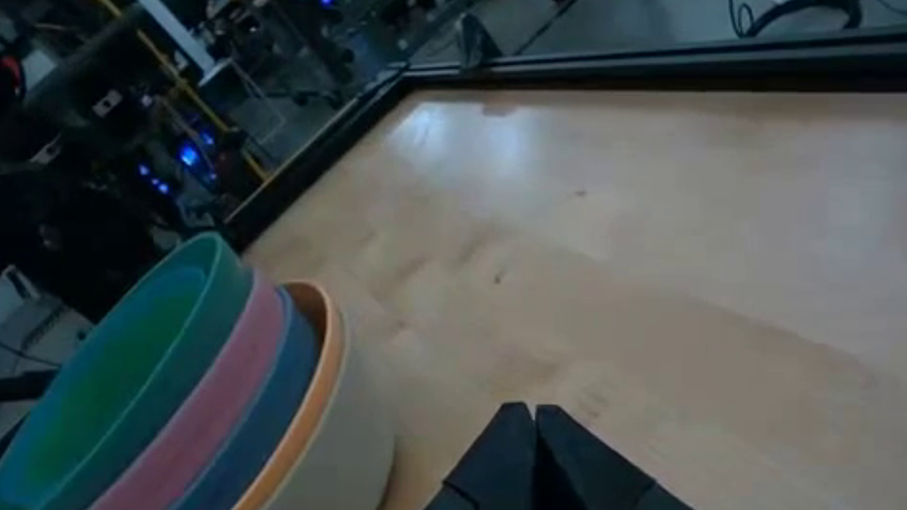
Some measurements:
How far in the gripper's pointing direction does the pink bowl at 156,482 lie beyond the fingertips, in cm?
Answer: 7.8 centimeters in the pointing direction.
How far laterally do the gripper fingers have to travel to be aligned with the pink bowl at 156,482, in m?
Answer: For the pink bowl at 156,482: 0.112 meters to the left.
